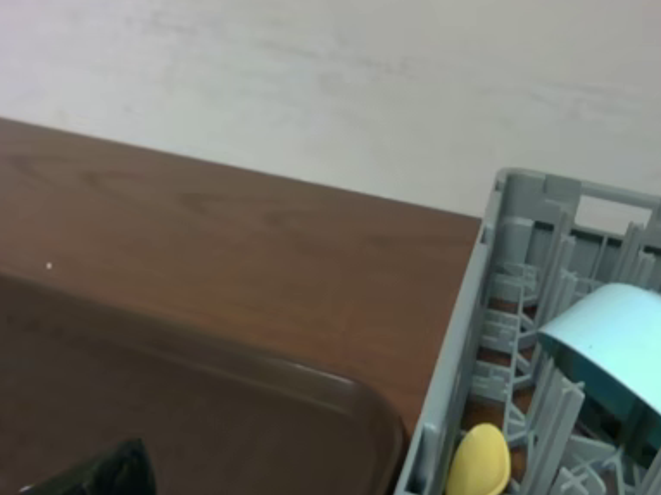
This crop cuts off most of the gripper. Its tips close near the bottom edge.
Counting only the direction the gripper points, the yellow spoon is ahead of the jaw tips by 15 centimeters.
To bring the tool in line with the yellow spoon, nudge it right.
